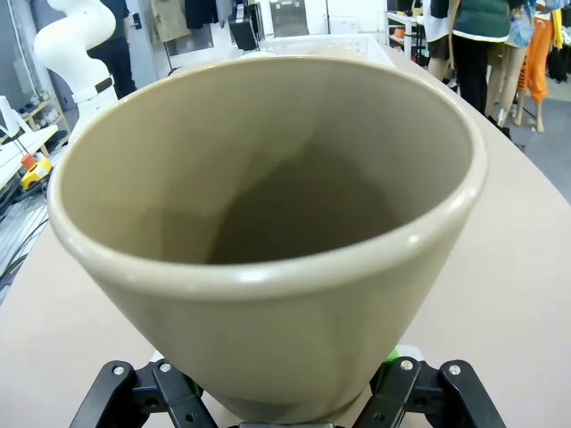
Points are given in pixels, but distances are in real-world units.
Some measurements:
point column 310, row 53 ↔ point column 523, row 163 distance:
335 mm
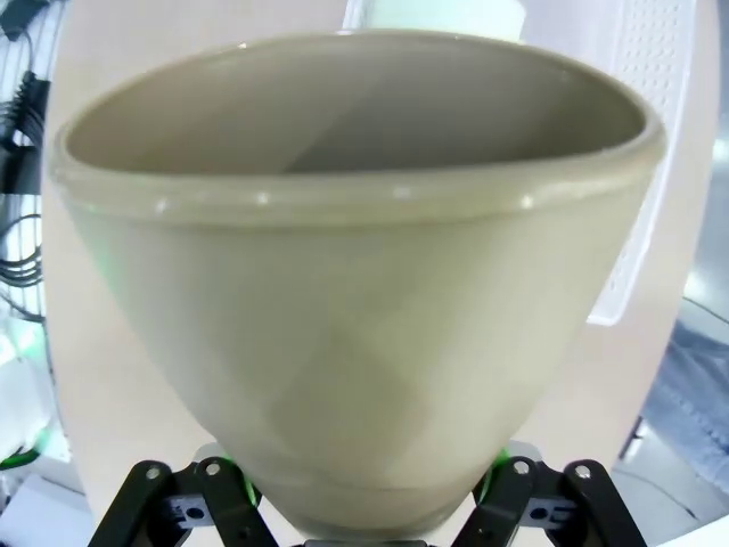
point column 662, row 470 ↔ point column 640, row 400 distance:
1755 mm
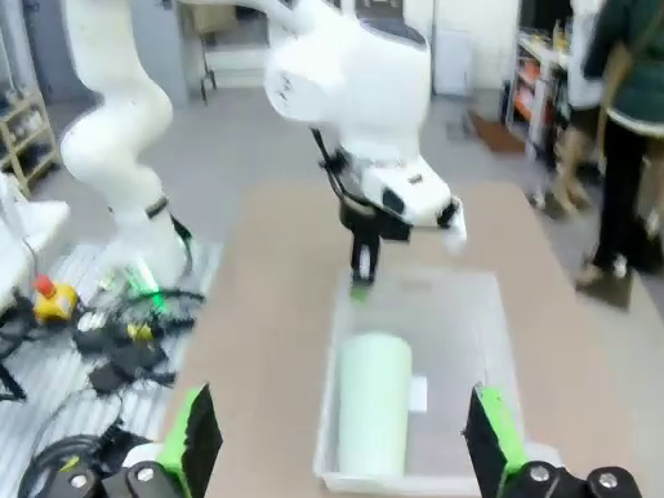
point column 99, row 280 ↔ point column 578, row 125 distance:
2173 mm
